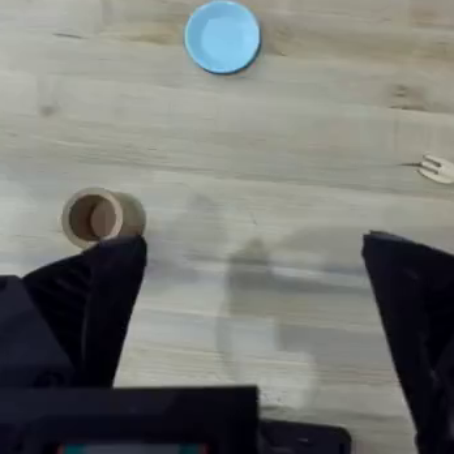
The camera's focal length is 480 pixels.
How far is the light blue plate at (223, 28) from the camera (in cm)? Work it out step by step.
True span ≈ 8.0 cm
Edges: (184, 37), (260, 37)
Span in pixels = 260 − 184 = 76 px
Depth = focal length × true span ÷ span in pixels = 480 × 8.0 ÷ 76 = 50.5 cm
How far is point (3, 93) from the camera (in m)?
0.511
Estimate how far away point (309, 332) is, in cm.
49.2
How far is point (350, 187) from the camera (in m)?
0.502
